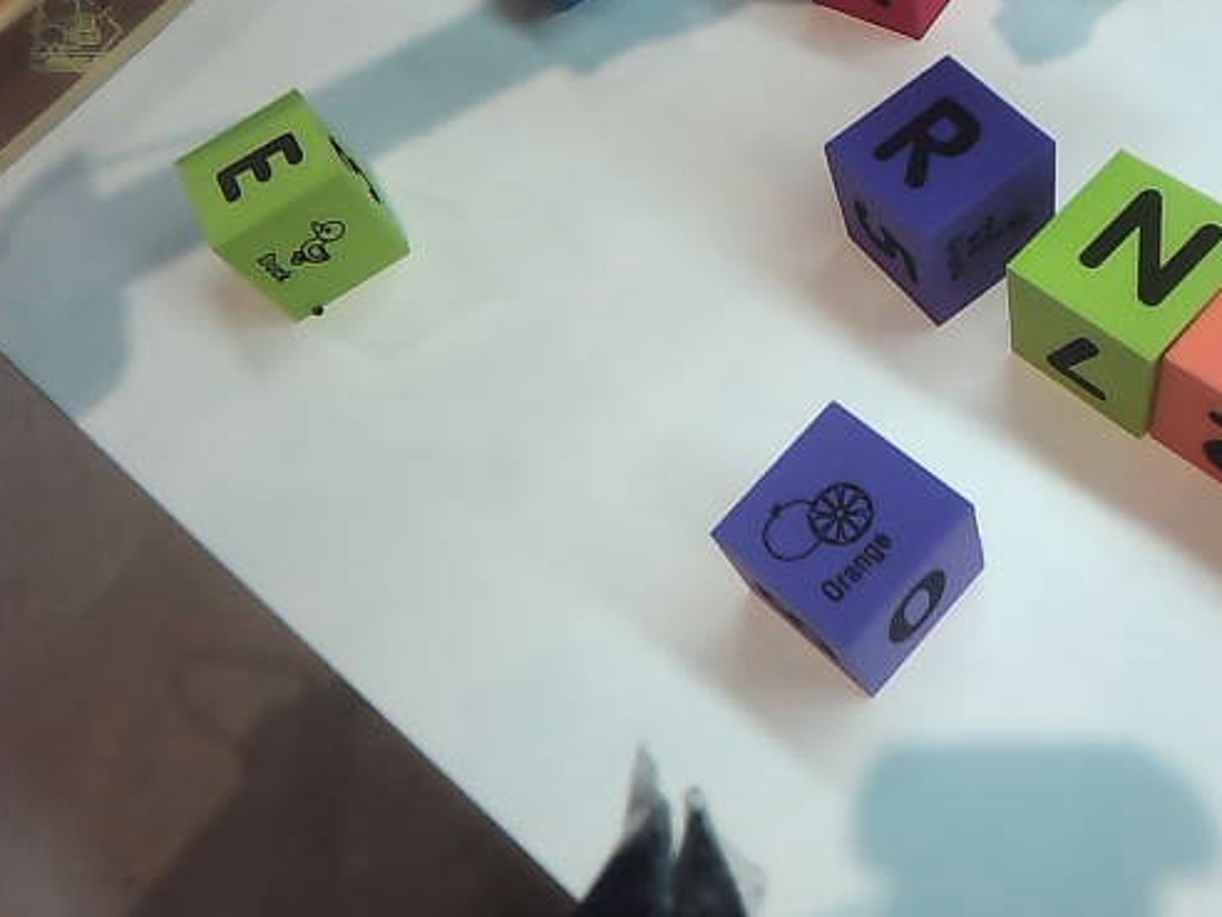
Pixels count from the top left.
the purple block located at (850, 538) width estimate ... 6.6 centimetres
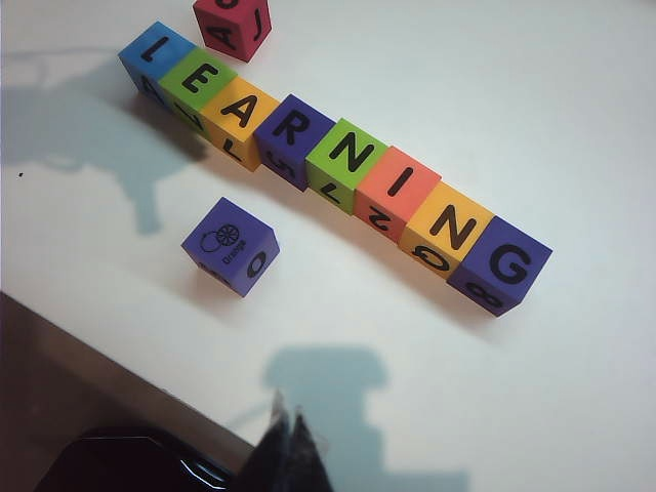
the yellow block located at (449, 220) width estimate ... 5.1 centimetres
